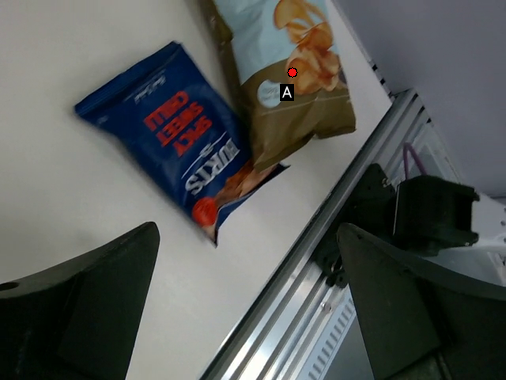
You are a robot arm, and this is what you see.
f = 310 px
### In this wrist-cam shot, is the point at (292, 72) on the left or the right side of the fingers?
right

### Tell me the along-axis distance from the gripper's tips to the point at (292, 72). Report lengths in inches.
about 8.6 inches

